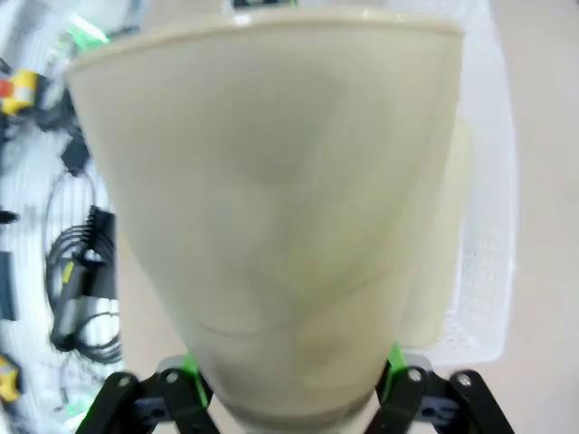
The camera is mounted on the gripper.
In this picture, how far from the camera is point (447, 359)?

26.9 cm

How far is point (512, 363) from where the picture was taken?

26.0 cm

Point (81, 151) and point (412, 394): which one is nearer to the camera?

point (412, 394)

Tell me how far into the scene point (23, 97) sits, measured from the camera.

44.6 cm

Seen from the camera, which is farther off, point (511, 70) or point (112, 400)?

point (511, 70)

